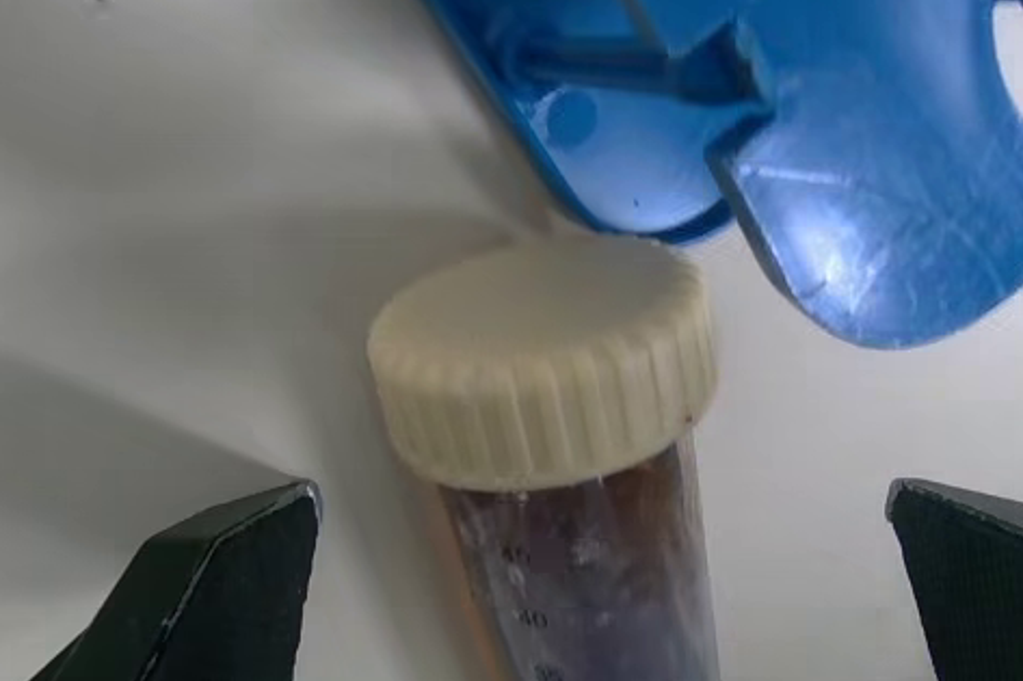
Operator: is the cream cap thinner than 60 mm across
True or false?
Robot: True
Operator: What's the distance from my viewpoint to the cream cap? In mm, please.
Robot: Around 82 mm
